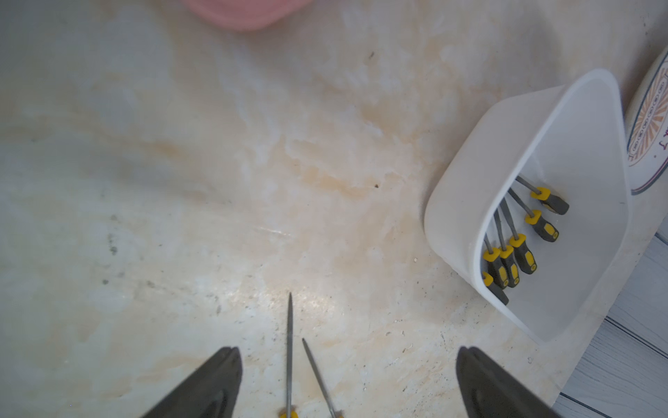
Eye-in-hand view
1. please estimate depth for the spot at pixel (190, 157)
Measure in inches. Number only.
5
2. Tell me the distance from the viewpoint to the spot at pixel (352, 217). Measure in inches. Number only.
7
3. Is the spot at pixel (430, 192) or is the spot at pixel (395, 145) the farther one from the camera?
spot at pixel (430, 192)
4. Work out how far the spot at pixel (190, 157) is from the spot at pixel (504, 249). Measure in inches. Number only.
12
